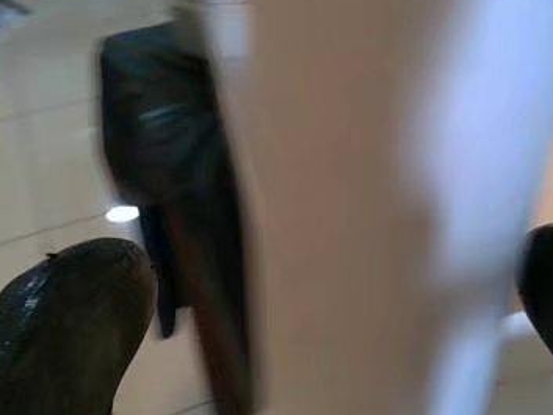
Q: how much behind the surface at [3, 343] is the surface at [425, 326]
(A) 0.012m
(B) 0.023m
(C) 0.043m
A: B
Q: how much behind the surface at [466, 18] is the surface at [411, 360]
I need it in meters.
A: 0.025m
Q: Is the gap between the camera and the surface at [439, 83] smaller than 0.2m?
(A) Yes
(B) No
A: A
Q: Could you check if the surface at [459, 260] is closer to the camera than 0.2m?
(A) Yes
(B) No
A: A
